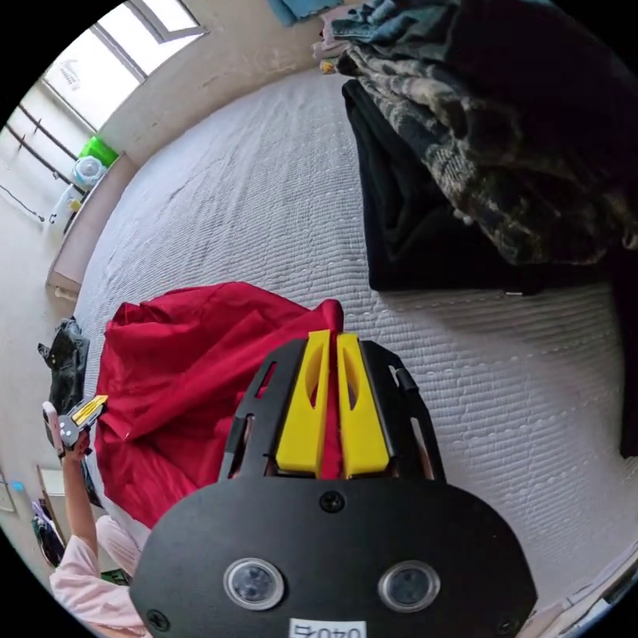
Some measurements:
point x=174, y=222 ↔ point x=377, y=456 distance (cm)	66
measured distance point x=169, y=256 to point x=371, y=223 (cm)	46
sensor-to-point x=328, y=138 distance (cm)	38
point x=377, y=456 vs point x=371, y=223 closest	point x=377, y=456
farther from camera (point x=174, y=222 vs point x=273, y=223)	point x=174, y=222
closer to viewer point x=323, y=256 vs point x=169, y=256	point x=323, y=256
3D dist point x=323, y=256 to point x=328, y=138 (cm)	32
